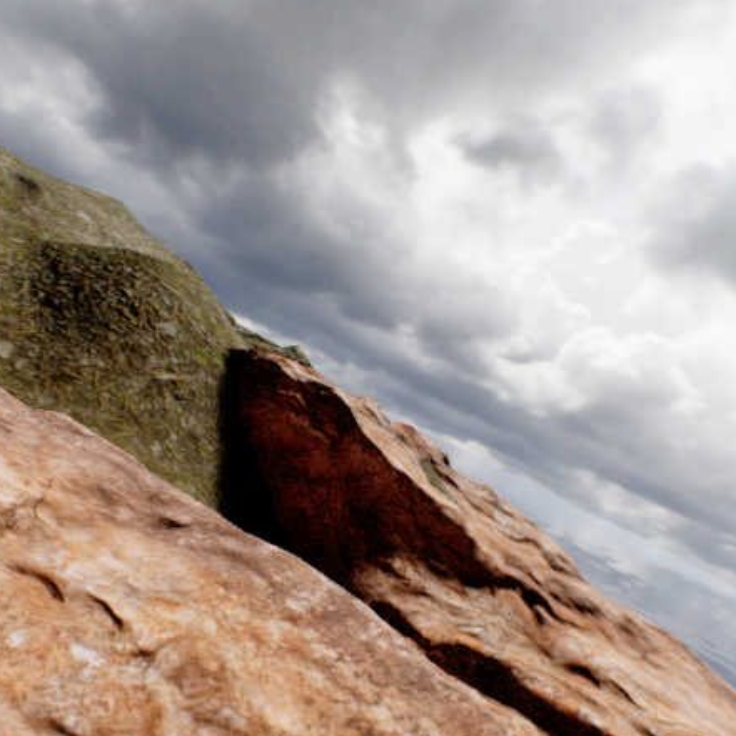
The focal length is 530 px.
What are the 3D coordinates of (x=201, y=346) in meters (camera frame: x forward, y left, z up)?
(38.23, 12.22, 1.44)

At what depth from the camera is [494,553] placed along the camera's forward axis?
119ft

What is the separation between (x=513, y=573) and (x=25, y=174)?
236ft

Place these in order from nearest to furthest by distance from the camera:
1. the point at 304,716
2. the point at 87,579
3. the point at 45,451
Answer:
the point at 304,716
the point at 87,579
the point at 45,451

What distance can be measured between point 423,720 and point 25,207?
60.0m

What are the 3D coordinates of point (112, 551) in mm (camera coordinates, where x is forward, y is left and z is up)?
(17248, 8800, -6358)

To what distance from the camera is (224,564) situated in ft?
61.9

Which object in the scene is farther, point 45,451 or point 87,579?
point 45,451

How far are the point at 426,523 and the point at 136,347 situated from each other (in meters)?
21.8

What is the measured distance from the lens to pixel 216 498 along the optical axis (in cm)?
3003

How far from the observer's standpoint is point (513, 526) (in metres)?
51.6

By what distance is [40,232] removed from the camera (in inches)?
1842

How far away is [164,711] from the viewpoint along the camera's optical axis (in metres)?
12.1

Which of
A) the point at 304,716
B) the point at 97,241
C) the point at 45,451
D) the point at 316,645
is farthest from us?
the point at 97,241

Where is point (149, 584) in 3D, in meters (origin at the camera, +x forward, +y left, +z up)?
(16.40, 7.16, -7.13)

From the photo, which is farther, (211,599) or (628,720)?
(628,720)

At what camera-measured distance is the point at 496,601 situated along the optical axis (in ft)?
109

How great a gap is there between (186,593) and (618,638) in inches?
1303

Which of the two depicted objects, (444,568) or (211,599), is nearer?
(211,599)

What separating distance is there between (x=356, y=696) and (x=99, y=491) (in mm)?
12236

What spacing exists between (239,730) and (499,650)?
1869cm

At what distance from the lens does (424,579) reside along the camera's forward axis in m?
31.5

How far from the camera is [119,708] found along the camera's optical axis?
11619 millimetres
